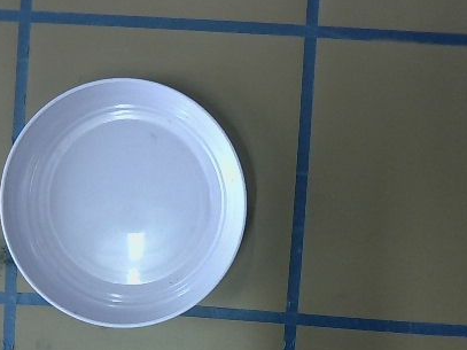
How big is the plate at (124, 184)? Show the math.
Physical size ≈ 20.0 cm
Edge pixels: (122, 78), (122, 326)
Size in pixels = 326 - 78 = 248 px
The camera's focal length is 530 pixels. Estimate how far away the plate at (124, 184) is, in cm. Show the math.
Distance from the camera = focal length × physical size / size in pixels = 530 × 20.0 / 248 = 42.7 cm
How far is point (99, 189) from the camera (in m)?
0.45
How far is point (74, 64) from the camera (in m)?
0.45
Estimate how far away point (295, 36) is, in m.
0.44
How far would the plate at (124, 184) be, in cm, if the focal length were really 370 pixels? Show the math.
Distance from the camera = focal length × physical size / size in pixels = 370 × 20.0 / 248 = 29.8 cm
